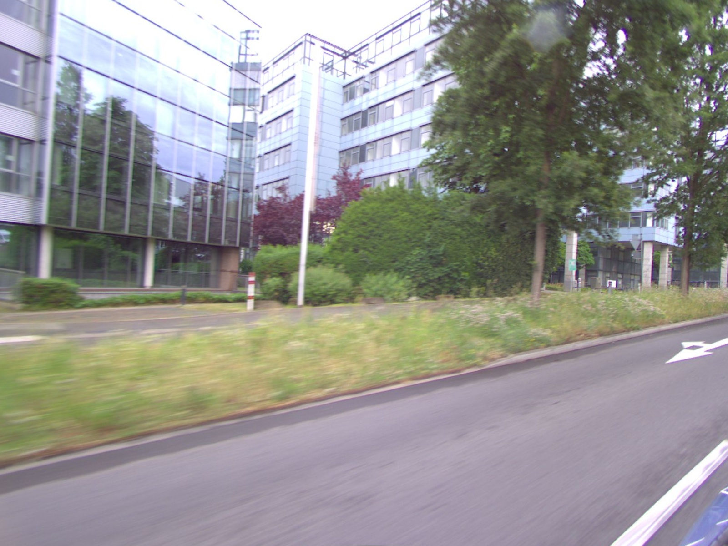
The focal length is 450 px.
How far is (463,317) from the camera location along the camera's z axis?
8750mm

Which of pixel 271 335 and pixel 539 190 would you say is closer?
pixel 271 335

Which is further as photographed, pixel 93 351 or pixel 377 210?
pixel 377 210

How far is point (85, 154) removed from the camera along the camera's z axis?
23.0 meters

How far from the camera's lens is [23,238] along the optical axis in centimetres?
2063

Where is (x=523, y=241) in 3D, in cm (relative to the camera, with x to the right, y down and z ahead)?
(733, -139, 2056)

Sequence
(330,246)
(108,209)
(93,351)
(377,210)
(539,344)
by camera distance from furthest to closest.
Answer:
(108,209), (330,246), (377,210), (539,344), (93,351)

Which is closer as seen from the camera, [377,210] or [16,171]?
[377,210]

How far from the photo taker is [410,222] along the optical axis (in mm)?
17983

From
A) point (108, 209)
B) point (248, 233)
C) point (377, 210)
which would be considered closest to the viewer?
point (377, 210)

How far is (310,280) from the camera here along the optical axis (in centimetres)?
1469

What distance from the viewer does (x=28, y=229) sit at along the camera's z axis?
69.4ft

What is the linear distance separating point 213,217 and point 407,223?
1496cm

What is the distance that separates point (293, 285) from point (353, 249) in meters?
4.04

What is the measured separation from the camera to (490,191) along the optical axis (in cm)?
1199

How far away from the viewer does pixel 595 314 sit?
11777 millimetres

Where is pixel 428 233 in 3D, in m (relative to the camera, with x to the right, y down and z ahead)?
(2.58, -1.52, 17.87)

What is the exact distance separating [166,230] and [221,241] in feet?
12.8

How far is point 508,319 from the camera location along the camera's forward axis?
928 cm

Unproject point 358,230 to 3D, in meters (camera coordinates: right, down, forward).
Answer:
(-0.20, -1.64, 18.36)

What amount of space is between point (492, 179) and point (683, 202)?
47.8 feet

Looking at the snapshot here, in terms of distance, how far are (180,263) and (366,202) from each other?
599 inches

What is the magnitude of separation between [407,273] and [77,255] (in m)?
16.8
